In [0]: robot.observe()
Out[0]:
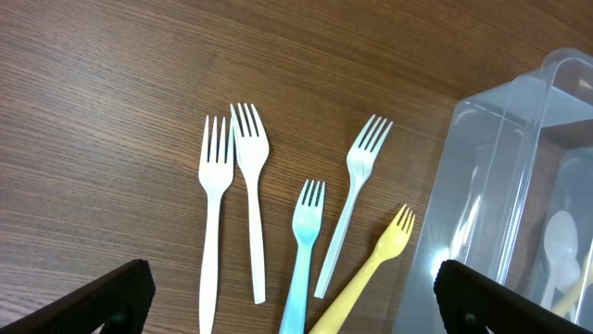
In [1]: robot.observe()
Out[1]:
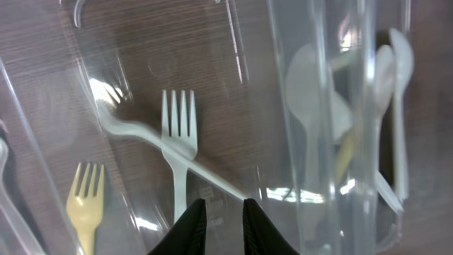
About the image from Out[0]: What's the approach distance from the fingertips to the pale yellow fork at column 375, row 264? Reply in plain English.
The forward distance from the fingertips along the tool axis to the pale yellow fork at column 375, row 264 is 136 mm.
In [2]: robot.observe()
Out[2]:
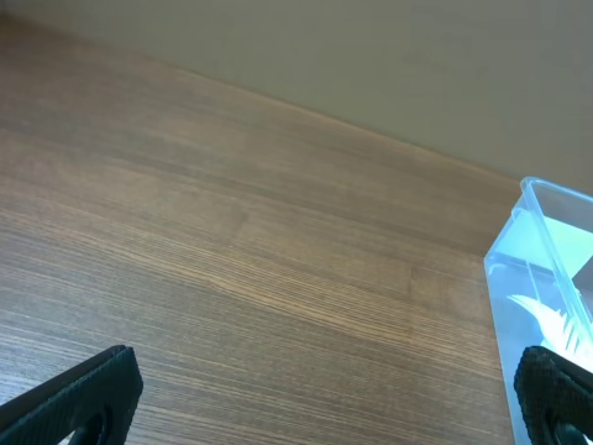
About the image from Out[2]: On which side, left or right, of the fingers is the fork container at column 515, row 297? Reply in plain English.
To grasp the fork container at column 515, row 297, the jaws have to slide right.
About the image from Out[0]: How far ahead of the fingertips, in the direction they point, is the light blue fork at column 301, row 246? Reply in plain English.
Only counting the approach direction, the light blue fork at column 301, row 246 is forward of the fingertip plane by 129 mm.
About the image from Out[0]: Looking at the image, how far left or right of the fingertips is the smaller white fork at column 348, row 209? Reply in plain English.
Relative to the jaws, the side-to-side position of the smaller white fork at column 348, row 209 is 46 mm to the right.
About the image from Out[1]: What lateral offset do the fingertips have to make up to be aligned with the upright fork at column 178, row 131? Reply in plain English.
To line the gripper up with the upright fork at column 178, row 131, it needs to move 37 mm to the left.
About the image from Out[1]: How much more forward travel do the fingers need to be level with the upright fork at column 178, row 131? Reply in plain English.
Along the tool axis, the upright fork at column 178, row 131 sits beyond the tool tip by 91 mm.
